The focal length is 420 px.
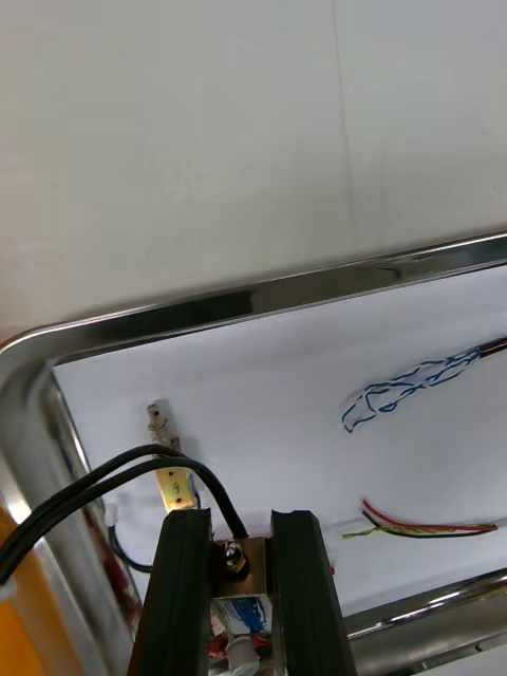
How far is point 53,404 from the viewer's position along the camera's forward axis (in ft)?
0.569

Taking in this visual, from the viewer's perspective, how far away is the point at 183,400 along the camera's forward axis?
18.8cm

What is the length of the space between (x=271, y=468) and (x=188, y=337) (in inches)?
3.27

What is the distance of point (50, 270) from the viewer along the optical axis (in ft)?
0.528

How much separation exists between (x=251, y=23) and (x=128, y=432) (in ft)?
0.561

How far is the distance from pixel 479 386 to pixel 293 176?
0.149 metres

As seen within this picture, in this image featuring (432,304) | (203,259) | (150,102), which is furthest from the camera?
(432,304)

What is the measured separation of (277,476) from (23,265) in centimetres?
15.3

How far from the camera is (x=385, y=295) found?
0.628 feet

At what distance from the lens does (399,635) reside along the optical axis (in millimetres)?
253

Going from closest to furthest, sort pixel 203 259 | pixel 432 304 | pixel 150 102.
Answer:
pixel 150 102, pixel 203 259, pixel 432 304

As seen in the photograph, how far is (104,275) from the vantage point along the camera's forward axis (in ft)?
0.542

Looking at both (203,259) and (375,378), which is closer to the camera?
(203,259)

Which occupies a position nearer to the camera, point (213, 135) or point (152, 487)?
point (213, 135)

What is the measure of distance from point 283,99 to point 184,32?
42 millimetres

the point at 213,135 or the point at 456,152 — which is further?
the point at 456,152

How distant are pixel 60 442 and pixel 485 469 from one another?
0.760 ft

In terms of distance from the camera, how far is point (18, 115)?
0.468ft

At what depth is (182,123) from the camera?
0.153 metres

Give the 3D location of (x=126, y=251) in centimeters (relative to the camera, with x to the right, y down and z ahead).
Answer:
(-4.6, -3.0, 16.4)

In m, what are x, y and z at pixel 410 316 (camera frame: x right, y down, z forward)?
(0.079, -0.006, 0.197)

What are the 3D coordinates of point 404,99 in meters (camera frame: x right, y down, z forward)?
(0.065, -0.092, 0.166)

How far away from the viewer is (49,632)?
218mm
